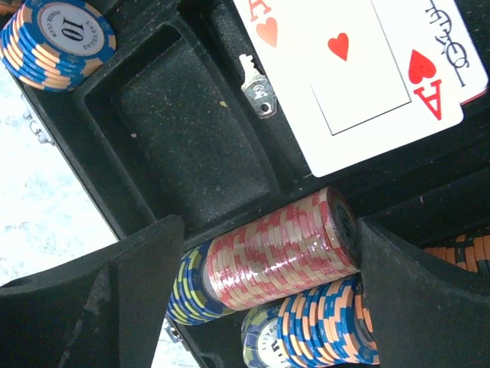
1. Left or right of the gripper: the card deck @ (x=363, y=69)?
right
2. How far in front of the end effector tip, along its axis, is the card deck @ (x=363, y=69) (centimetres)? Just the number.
3.5
